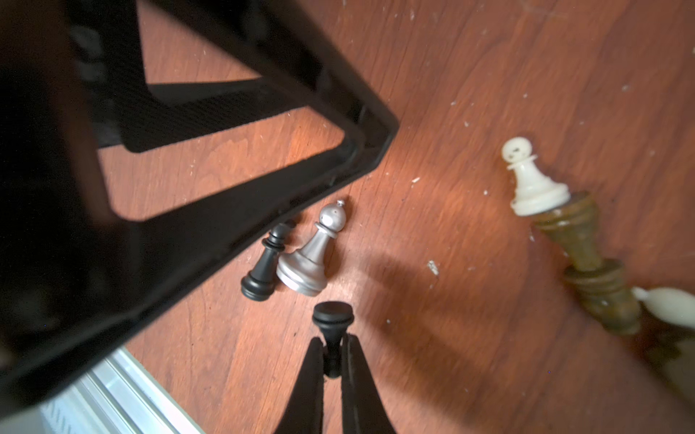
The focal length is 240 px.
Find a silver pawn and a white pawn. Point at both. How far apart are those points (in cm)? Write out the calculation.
Silver pawn: pixel (300, 266), depth ~ 11.1 cm
White pawn: pixel (541, 195), depth ~ 7.9 cm
Difference in the image plane ~ 8.7 cm
Depth difference = 11.1 - 7.9 = 3.2 cm
Total distance = sqrt(difference in the image plane**2 + depth difference**2) = sqrt(8.7**2 + 3.2**2) = 9.3 cm
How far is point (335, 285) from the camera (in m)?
0.12
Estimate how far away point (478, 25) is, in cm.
9.5
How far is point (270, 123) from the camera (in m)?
0.13
